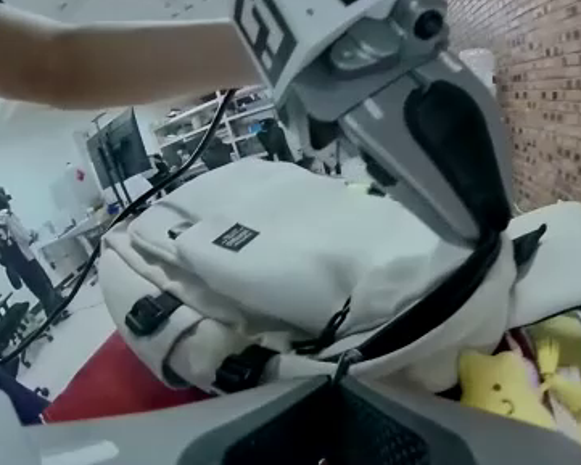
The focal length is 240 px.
Q: Find the distance between the spot at pixel (401,398) and the camera. (in inches)
A: 2.9
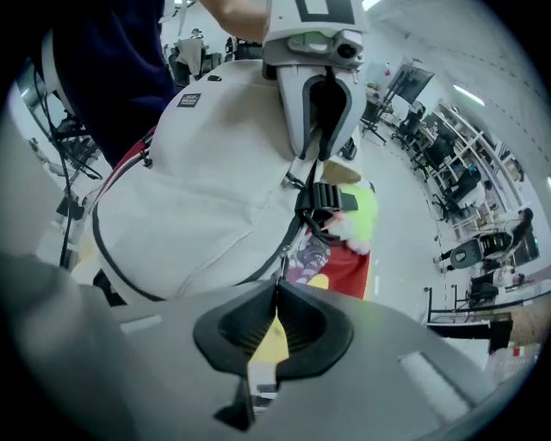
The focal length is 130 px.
Q: Find the distance between the black buckle seen at (331,197) and the camera. (in inches)
A: 5.6
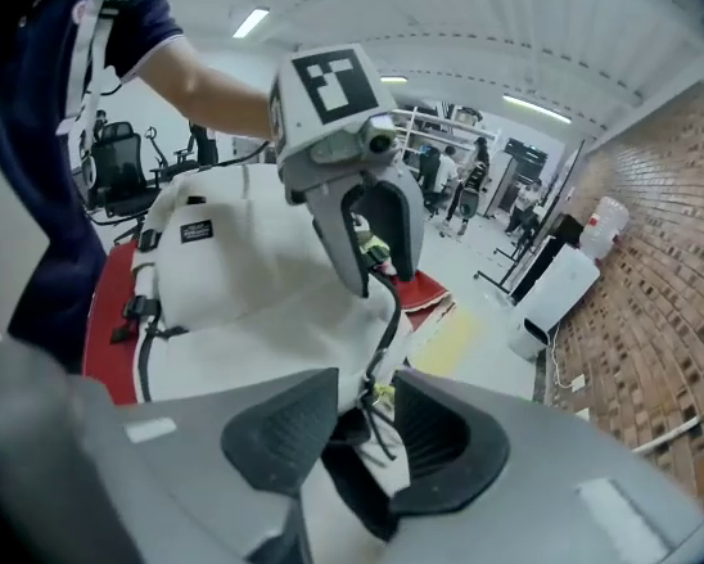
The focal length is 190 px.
Q: Find the distance between the spot at pixel (239,240) and the camera. (in inches)
A: 10.0
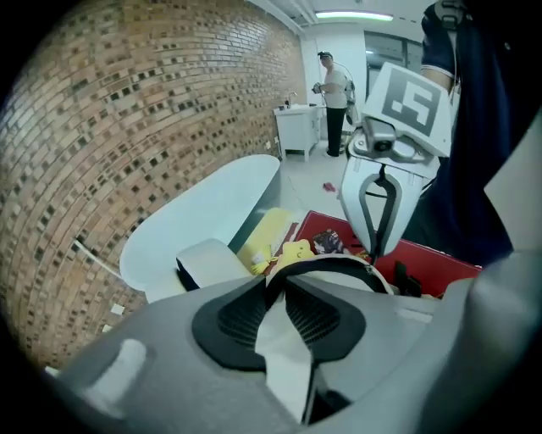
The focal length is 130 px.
Q: Find the distance between the spot at pixel (236,163) and the camera. (in inches)
A: 44.6
